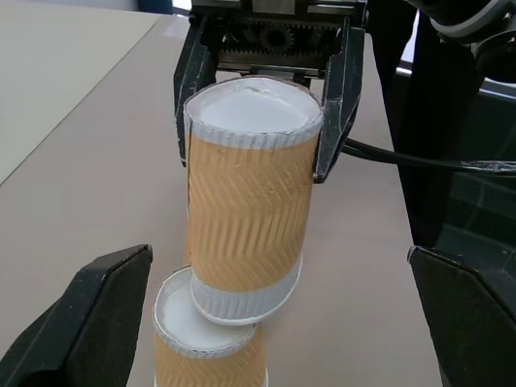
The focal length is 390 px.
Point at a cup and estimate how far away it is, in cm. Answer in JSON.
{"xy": [253, 128], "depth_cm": 12.7}
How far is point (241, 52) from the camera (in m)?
0.180
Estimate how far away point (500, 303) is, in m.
0.068
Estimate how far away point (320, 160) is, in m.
0.137
